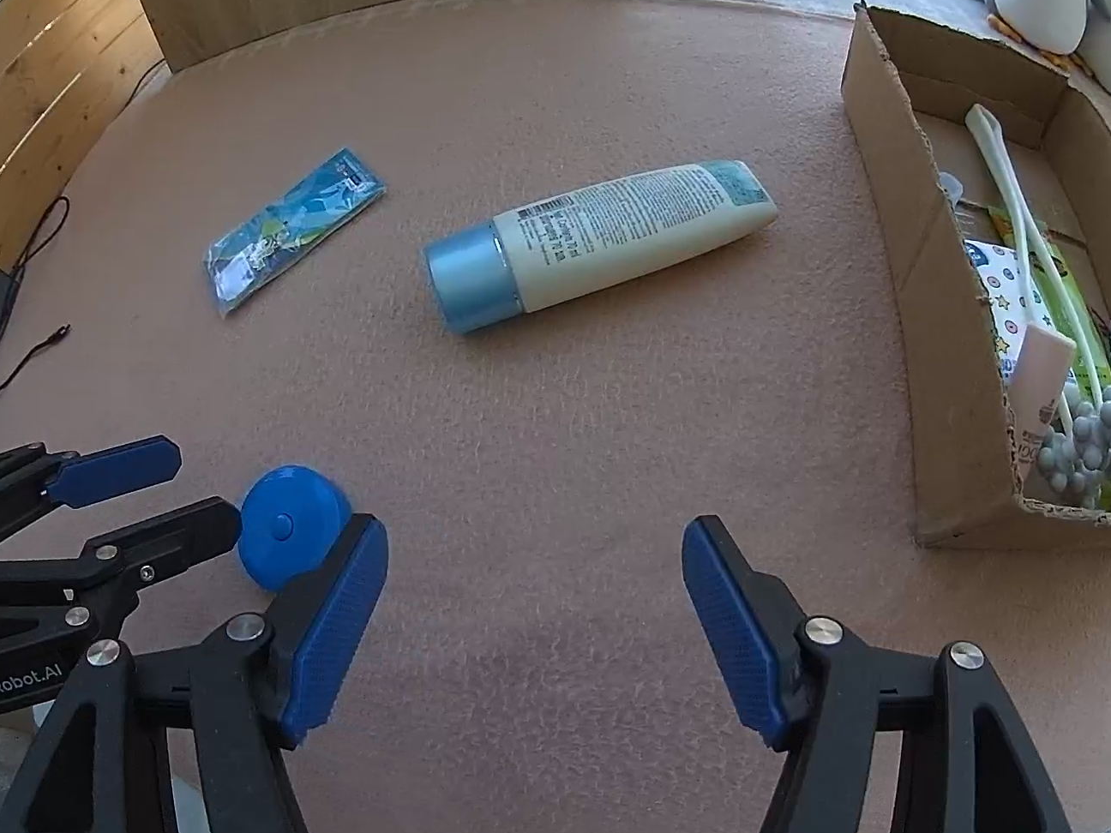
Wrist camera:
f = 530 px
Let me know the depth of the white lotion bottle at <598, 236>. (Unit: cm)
19 cm.
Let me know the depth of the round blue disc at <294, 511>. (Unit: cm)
18 cm.
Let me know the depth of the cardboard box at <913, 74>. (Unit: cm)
20 cm.
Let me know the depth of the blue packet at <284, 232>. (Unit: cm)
25 cm.
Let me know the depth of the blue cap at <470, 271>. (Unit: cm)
19 cm.
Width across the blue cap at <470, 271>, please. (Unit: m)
0.03 m.
